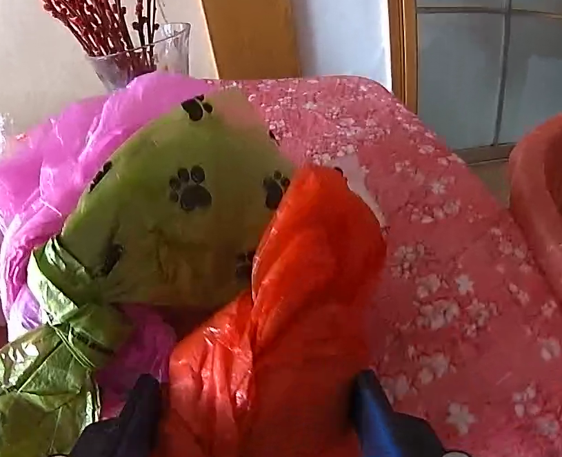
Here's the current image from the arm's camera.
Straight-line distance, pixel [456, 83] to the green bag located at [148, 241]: 53 inches.
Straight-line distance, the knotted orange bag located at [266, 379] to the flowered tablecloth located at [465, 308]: 4 inches.
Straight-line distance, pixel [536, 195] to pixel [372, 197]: 3 inches.
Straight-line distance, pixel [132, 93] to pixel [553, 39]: 60 inches.
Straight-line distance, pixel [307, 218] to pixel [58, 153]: 5 inches.
